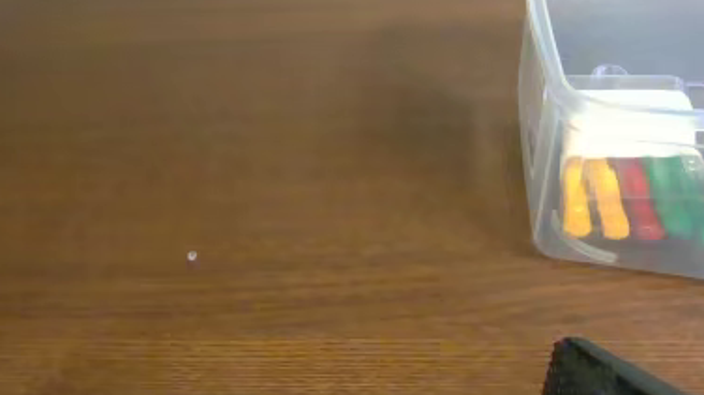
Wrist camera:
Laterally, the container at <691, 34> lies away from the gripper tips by 10.2 inches to the right.
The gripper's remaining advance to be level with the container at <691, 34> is 11.4 inches.
